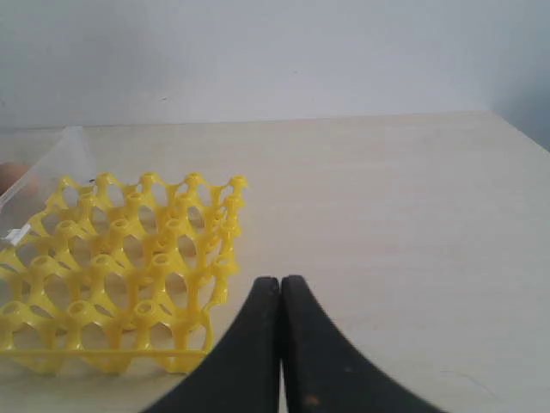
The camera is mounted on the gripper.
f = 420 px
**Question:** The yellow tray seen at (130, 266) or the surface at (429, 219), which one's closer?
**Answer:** Comparing the surface at (429, 219) with the yellow tray seen at (130, 266), the nearer to the camera is the yellow tray seen at (130, 266).

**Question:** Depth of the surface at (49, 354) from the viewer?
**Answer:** From where the picture was taken, the surface at (49, 354) is about 295 millimetres away.

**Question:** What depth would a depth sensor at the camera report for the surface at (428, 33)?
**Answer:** Looking through the camera, the surface at (428, 33) is about 636 millimetres away.

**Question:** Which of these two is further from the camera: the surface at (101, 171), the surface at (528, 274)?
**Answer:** Between the surface at (101, 171) and the surface at (528, 274), the one lying at greater depth is the surface at (101, 171).

